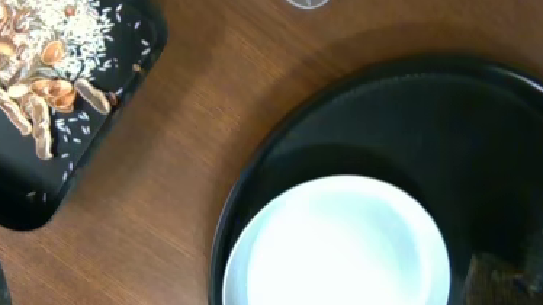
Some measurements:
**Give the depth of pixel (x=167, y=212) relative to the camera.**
Around 37.5 cm

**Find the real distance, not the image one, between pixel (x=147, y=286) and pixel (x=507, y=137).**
Around 32.4 cm

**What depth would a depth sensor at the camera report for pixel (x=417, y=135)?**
Around 39.7 cm

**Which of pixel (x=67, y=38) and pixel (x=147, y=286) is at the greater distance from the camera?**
Pixel (x=147, y=286)

